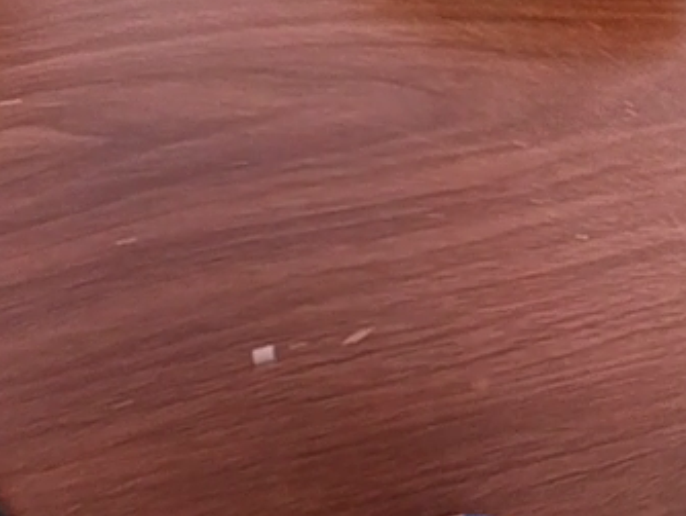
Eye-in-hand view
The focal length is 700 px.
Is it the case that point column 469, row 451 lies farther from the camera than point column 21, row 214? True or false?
False
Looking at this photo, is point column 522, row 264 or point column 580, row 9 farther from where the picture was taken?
I think point column 580, row 9.
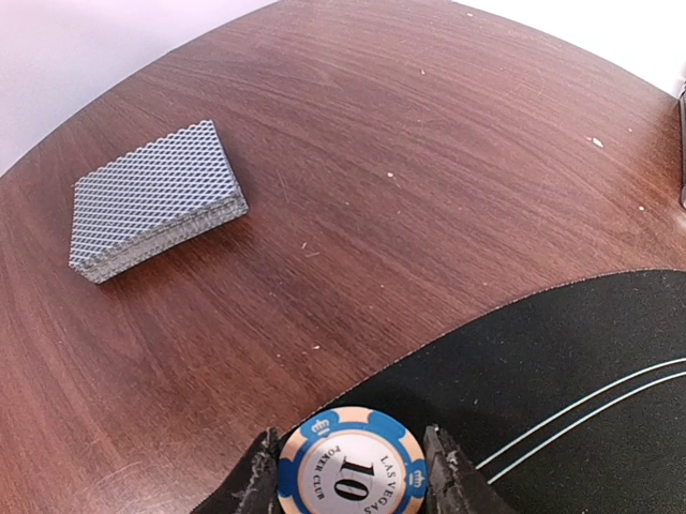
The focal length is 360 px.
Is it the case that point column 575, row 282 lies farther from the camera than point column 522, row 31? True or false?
False
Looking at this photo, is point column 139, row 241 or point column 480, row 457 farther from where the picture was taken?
I think point column 139, row 241.
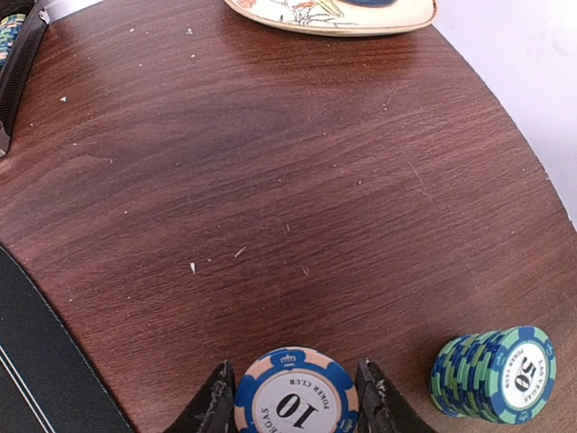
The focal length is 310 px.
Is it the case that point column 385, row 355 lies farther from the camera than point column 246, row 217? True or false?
False
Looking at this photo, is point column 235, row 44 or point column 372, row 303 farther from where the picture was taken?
I think point column 235, row 44.
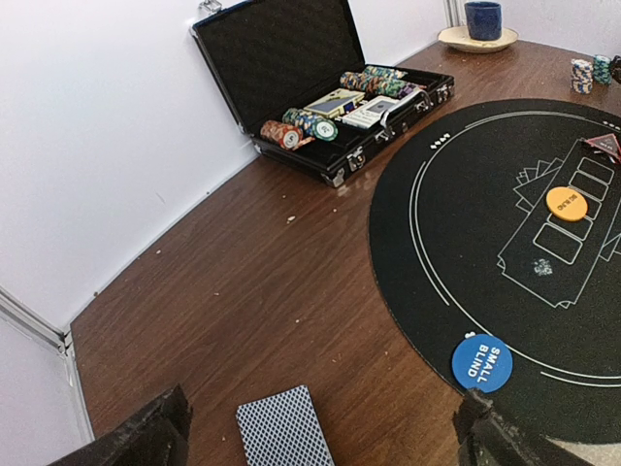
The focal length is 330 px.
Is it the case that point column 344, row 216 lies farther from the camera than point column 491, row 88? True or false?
False
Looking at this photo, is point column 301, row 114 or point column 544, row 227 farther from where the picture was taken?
I think point column 301, row 114.
